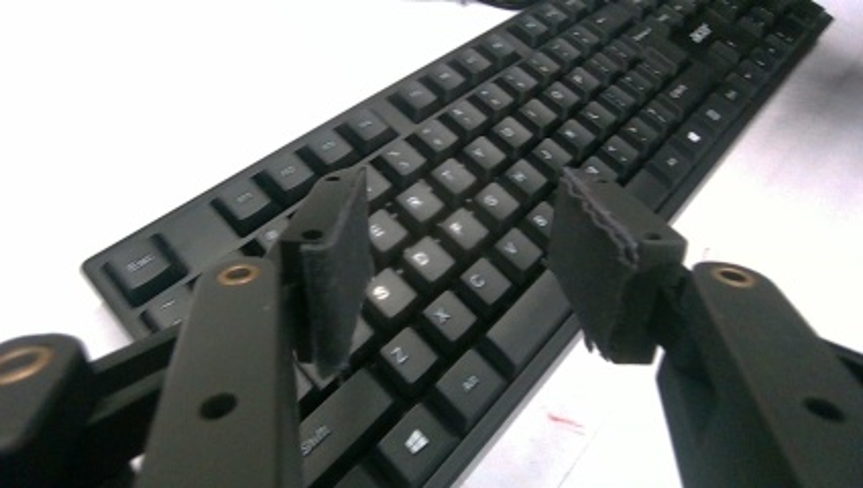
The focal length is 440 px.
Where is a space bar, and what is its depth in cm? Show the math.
Location: (515, 336)
Endpoints: (511, 309), (546, 340)
Apparent size = √((546 − 511)² + (340 − 309)²) = 47 px
Actual size ≈ 1.6 cm
Distance from the camera = focal length × actual size ÷ apparent size = 440 × 1.6 ÷ 47 = 15.0 cm
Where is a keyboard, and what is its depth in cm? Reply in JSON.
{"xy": [613, 88], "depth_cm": 21.5}
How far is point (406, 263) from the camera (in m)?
0.153
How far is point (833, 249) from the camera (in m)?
0.212
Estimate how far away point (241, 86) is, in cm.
20.7
